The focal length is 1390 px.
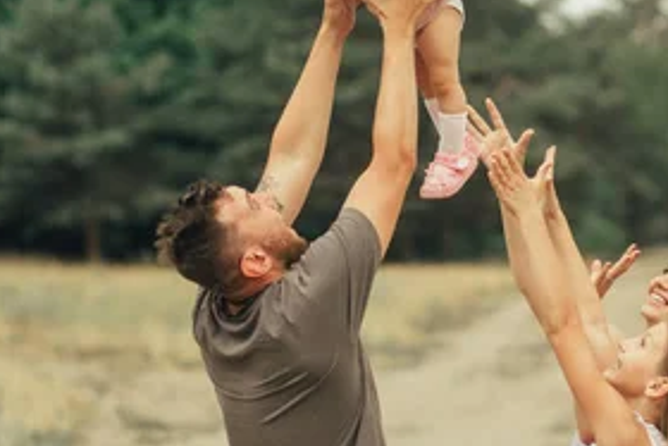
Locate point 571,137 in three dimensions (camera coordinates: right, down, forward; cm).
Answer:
(683, -248, 3974)

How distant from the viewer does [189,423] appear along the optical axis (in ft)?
42.4

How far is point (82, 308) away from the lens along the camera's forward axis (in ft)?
62.3

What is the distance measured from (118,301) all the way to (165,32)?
1724cm

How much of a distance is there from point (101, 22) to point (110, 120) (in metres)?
2.25

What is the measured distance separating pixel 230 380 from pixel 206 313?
0.21 metres

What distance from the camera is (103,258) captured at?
114 ft

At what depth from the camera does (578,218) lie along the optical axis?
143ft

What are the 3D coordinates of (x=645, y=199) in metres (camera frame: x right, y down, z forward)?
(10.51, -0.81, 46.41)

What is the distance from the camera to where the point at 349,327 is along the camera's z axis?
314 centimetres

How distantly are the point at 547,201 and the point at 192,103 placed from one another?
3185cm

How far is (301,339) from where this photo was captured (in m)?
3.08

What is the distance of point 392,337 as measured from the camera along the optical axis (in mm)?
19249

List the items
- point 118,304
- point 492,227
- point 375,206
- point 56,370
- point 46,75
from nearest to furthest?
point 375,206 < point 56,370 < point 118,304 < point 46,75 < point 492,227

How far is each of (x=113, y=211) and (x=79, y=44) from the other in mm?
3932

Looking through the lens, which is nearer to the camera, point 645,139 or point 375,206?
point 375,206

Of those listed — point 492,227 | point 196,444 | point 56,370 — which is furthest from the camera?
point 492,227

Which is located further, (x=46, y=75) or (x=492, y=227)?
(x=492, y=227)

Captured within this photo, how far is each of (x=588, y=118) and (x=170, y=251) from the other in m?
37.7

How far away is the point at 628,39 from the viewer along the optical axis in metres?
47.6

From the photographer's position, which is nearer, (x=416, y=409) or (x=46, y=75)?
(x=416, y=409)

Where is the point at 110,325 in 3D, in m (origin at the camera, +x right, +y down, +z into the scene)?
(-2.85, 1.32, 17.97)

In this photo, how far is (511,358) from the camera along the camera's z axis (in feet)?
57.2
